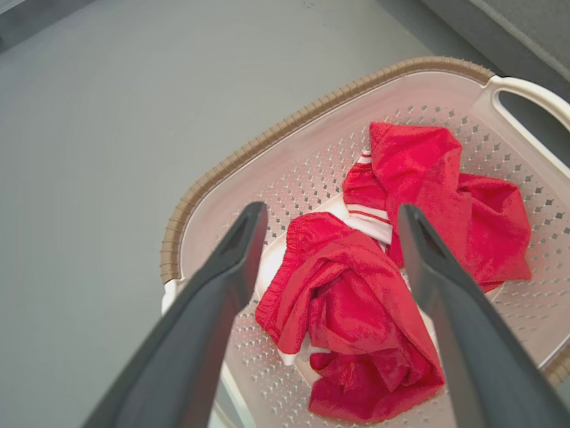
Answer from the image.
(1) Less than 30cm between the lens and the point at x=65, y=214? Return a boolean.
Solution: False
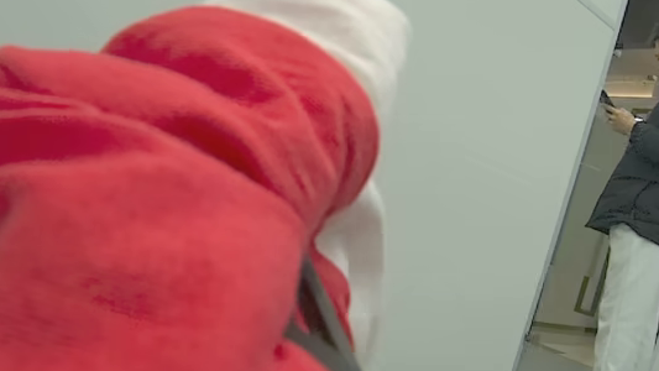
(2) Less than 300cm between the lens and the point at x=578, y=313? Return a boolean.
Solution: False
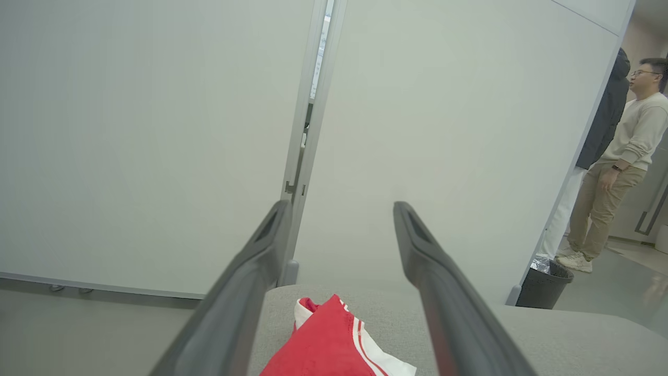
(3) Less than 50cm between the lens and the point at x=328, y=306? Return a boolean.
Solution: True
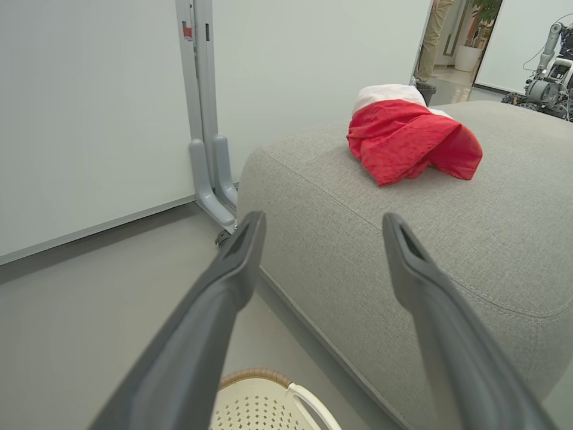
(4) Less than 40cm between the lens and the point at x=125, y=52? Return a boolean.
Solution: False
